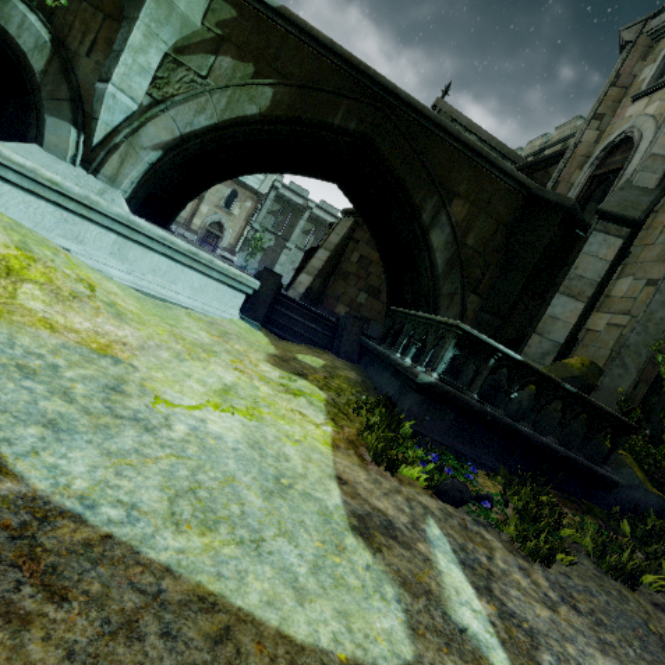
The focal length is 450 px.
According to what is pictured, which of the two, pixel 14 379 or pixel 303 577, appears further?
pixel 14 379

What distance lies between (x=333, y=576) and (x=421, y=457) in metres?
3.02

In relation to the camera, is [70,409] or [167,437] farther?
[167,437]

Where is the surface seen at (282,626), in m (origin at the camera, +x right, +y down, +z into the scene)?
(-0.25, 1.47, 2.11)

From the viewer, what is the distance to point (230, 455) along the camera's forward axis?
3.53 m

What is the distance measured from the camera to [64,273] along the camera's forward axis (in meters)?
5.19

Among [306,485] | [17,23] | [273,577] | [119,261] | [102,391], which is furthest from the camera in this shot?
[17,23]

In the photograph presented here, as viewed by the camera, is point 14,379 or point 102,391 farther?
point 102,391

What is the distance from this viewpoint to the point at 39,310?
4239mm

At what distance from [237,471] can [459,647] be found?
1.93m

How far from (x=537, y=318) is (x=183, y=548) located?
34.9 feet

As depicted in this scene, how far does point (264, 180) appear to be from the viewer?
41505 millimetres

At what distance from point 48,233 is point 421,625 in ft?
20.5

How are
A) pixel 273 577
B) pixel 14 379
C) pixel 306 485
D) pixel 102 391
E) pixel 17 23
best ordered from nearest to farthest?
pixel 273 577 < pixel 14 379 < pixel 102 391 < pixel 306 485 < pixel 17 23

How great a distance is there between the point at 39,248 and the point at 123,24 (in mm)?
6207

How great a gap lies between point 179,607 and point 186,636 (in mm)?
154

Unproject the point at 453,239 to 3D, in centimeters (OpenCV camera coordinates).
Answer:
(279, -210, 1041)

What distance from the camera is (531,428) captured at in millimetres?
6950

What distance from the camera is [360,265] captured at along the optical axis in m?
18.2

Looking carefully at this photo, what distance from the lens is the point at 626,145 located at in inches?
509

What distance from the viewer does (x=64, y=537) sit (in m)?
1.99

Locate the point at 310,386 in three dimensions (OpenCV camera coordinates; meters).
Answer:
(-0.33, 0.84, 6.65)

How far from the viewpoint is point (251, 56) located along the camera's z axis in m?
9.52
